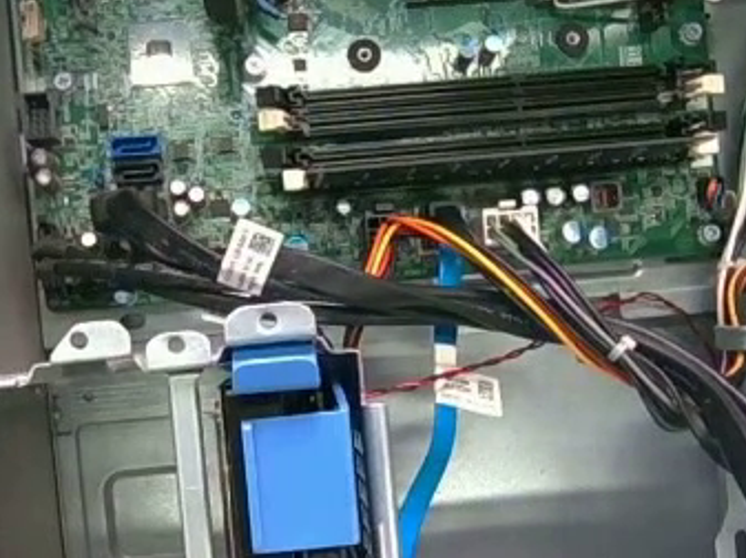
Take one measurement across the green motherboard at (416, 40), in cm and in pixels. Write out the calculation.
Physical span: about 24.6 cm
Opposite edges: (18, 40), (707, 40)
Span in the image = 707 - 18 = 689 px
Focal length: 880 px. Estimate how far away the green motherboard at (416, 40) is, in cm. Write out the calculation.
Depth = focal length * physical span / span in the image = 880 * 24.6 / 689 = 31.4 cm
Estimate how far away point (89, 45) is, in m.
0.31
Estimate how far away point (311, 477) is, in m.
0.17
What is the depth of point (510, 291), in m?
0.26
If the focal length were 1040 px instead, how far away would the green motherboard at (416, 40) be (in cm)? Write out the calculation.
Depth = focal length * physical span / span in the image = 1040 * 24.6 / 689 = 37.1 cm
